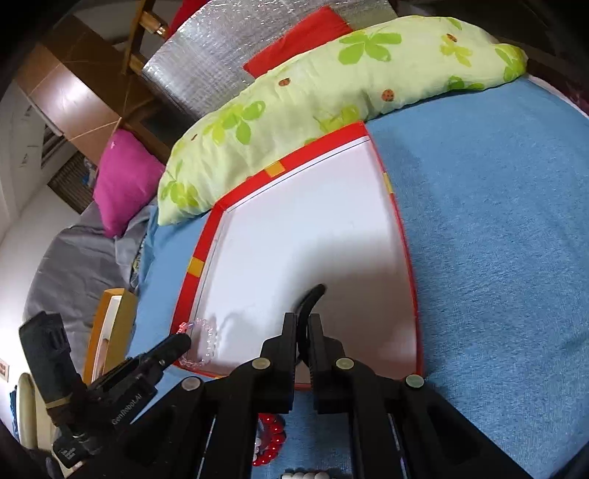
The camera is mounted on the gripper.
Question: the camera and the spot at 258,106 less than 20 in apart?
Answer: Yep

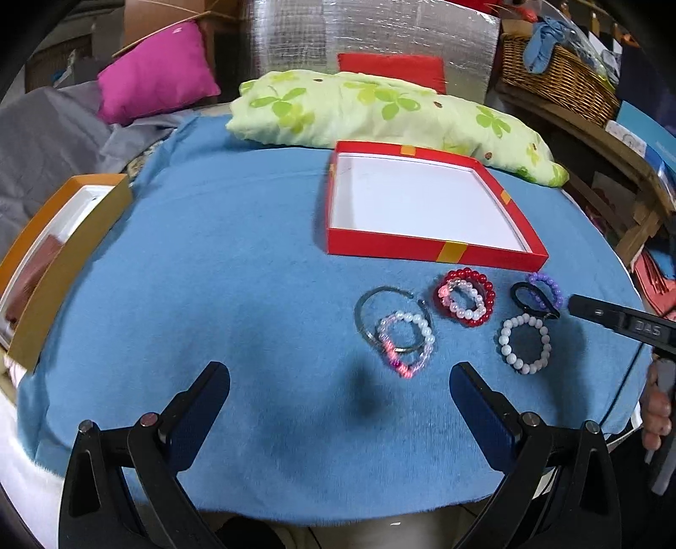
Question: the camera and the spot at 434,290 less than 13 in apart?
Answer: Yep

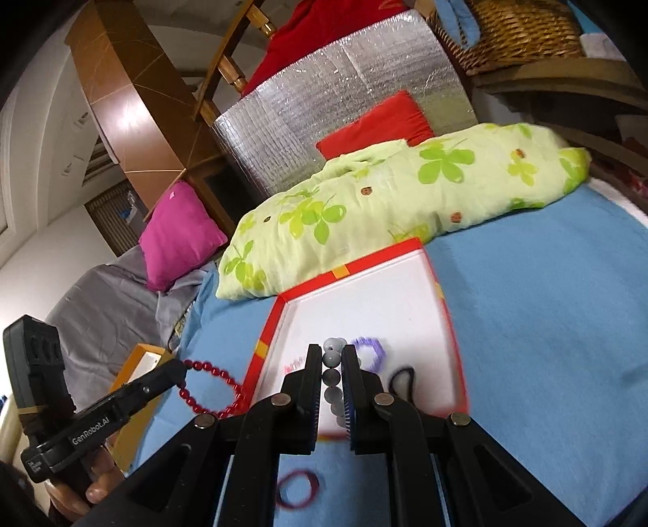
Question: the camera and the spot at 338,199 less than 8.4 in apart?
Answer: Nope

